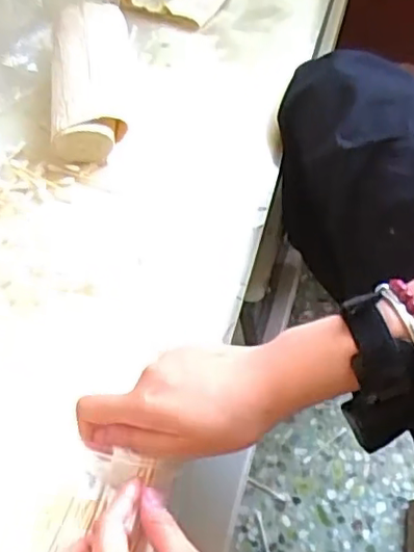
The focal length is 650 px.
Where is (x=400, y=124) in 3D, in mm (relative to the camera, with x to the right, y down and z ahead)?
(145, -113, 470)

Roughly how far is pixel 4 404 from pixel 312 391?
20.9 cm

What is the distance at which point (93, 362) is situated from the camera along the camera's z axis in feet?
1.504

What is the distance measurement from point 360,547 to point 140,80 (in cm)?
55.6

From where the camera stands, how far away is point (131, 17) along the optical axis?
614 mm

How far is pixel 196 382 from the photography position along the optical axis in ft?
1.224

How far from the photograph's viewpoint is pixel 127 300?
1.571ft

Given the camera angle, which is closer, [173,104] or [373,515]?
[173,104]

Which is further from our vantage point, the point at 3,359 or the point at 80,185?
the point at 80,185

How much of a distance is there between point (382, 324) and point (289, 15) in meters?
0.357

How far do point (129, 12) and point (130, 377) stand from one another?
35.8cm

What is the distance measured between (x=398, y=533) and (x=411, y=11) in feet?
2.299

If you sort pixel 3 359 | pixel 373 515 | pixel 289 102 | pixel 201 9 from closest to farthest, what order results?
pixel 3 359 → pixel 289 102 → pixel 201 9 → pixel 373 515

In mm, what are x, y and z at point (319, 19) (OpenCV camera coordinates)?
(104, -236, 583)

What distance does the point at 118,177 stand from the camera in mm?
539

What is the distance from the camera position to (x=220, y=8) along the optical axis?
60.7 centimetres

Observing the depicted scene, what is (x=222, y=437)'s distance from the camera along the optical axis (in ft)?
1.197

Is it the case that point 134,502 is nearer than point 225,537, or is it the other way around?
point 134,502

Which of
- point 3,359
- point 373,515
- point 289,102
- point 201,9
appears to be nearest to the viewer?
point 3,359

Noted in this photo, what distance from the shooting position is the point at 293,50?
576 millimetres

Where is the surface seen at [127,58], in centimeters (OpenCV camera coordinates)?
(-6.9, -19.4, 58.5)

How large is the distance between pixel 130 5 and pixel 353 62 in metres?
0.229

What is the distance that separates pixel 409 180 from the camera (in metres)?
0.455
